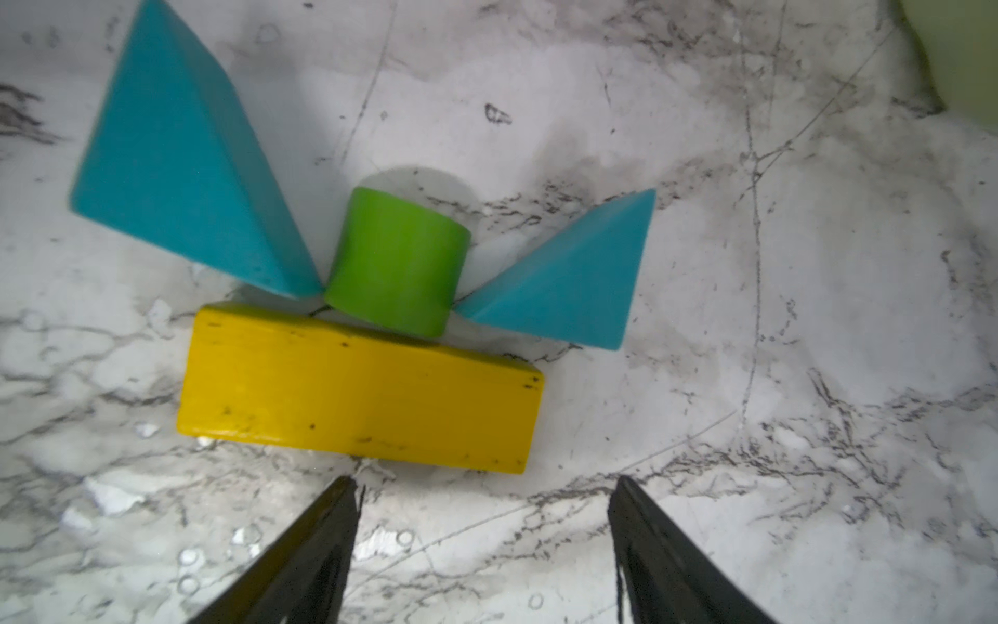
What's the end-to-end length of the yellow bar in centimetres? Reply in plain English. Taking its longest dimension, the yellow bar measures about 8.6 cm.
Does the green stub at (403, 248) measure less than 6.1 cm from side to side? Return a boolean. True
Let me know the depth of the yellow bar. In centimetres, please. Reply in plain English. Seen from the camera, the yellow bar lies at a depth of 8.5 cm.
